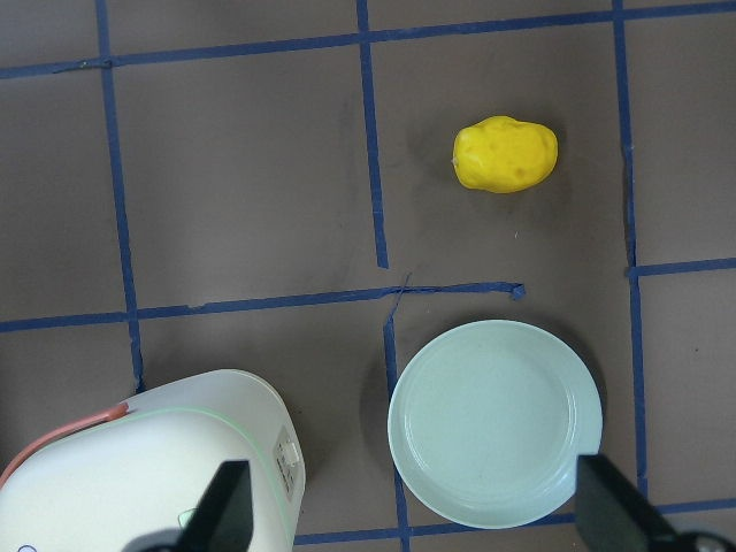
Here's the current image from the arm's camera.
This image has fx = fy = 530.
The depth of the spot at [191, 492] is 34 cm.
The depth of the spot at [323, 530] is 53 cm.
The depth of the spot at [363, 291] is 51 cm.
The depth of the spot at [659, 322] is 51 cm.
